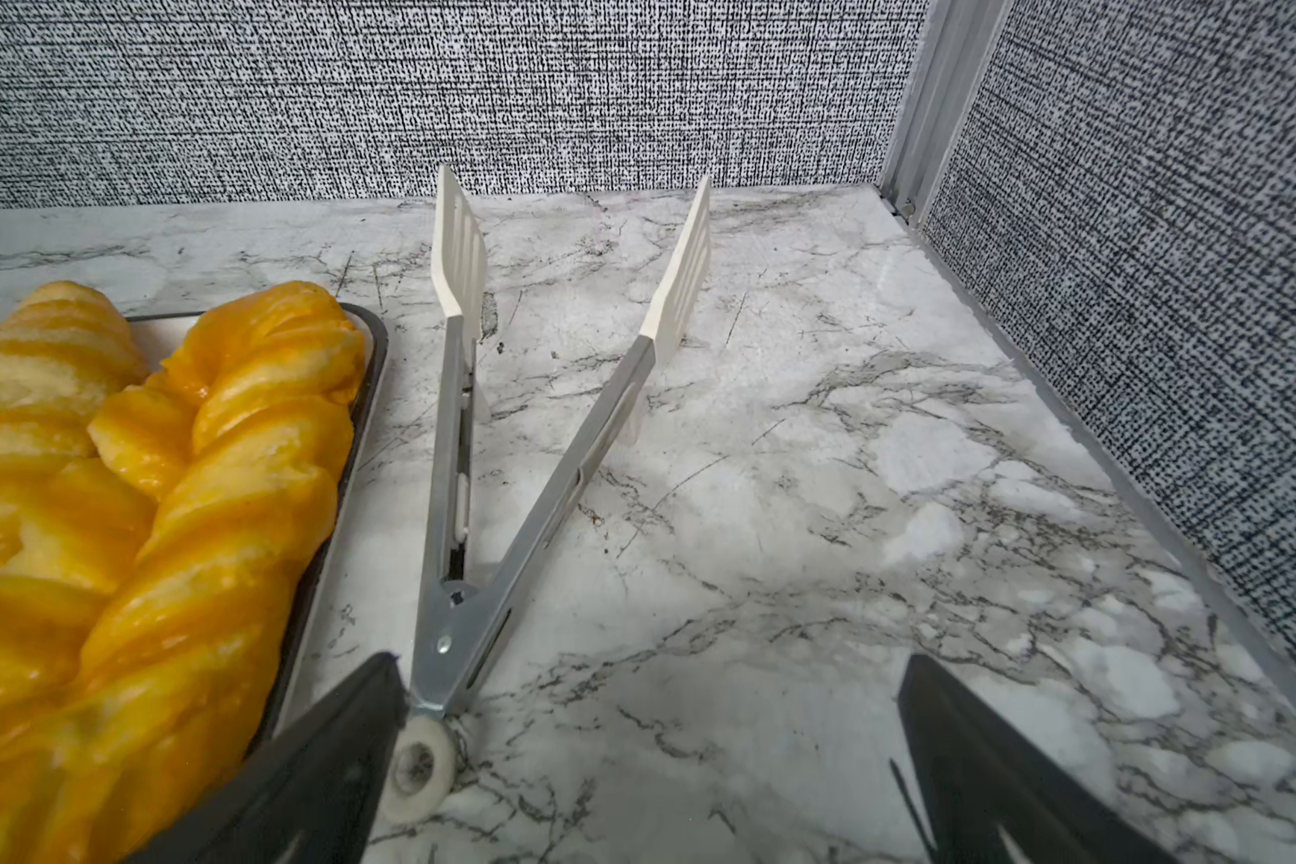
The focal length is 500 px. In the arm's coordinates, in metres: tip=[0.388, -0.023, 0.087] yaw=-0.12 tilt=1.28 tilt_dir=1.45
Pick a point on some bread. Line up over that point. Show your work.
Bread: pixel (96, 775)
Where the gripper would land: (647, 784)
Error right in the picture ~ -0.125 m
Error up in the picture ~ -0.005 m
Picture right, in the arm's axes = (cos(yaw), sin(yaw)) = (cos(-0.12), sin(-0.12)) = (0.993, -0.120)
Picture up, in the arm's axes = (-sin(yaw), cos(yaw)) = (0.120, 0.993)
Move = error right * picture right + error up * picture up = -0.125 * (0.993, -0.120) + (-0.005) * (0.120, 0.993) = (-0.125, 0.010) m
Goal = tip + move = (0.388, -0.023) + (-0.125, 0.010) = (0.263, -0.013) m
Length of the move = sqrt((-0.125)**2 + 0.010**2) = 0.125 m
Lined up before the move (within 0.02 m)? 0.125 >= 0.02, so no
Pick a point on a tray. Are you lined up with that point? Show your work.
Tray: pixel (161, 330)
Where the gripper would land: (647, 784)
Error right in the picture ~ -0.253 m
Error up in the picture ~ 0.181 m
Picture right, in the arm's axes = (cos(yaw), sin(yaw)) = (cos(-0.12), sin(-0.12)) = (0.993, -0.120)
Picture up, in the arm's axes = (-sin(yaw), cos(yaw)) = (0.120, 0.993)
Move = error right * picture right + error up * picture up = -0.253 * (0.993, -0.120) + 0.181 * (0.120, 0.993) = (-0.230, 0.210) m
Goal = tip + move = (0.388, -0.023) + (-0.230, 0.210) = (0.158, 0.187) m
Length of the move = sqrt((-0.230)**2 + 0.210**2) = 0.311 m
Lined up (within 0.02 m)? 0.311 >= 0.02, so no
